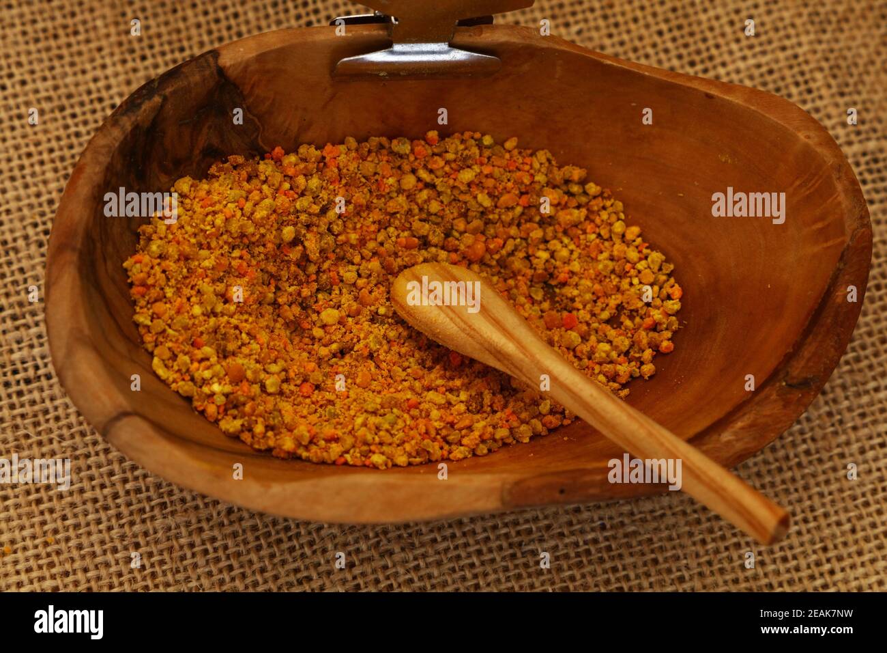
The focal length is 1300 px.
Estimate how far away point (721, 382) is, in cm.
25.4
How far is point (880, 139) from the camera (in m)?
0.31
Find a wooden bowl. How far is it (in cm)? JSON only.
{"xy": [555, 112], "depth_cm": 26.9}
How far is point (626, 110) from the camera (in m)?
0.27
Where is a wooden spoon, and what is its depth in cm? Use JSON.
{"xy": [572, 388], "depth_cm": 24.4}
